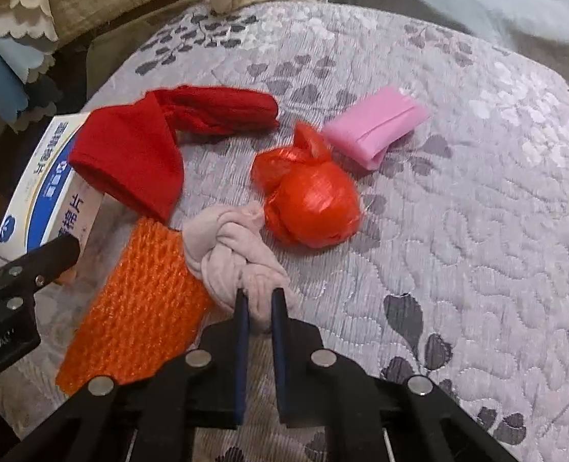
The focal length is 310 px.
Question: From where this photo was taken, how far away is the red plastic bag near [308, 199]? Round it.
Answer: Looks like 16 centimetres.

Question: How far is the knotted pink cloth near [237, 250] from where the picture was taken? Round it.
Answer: I'd say 14 centimetres.

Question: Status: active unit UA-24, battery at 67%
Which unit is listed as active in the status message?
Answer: UA-24

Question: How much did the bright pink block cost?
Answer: Can't tell from the photo.

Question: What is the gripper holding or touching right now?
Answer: Its fingertips are at a pale, knotted piece of cloth, which they seem to be gripping or touching.

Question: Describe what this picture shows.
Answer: A black gripper reaches toward a group of mostly red, orange and pink items, including cloths and a shiny red bundle, lying on a pale quilted surface with a grey leaf-like pattern.

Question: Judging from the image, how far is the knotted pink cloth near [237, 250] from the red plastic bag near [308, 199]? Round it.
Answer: Best guess: 5 centimetres.

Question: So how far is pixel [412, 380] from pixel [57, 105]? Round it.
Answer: They're about 62 centimetres apart.

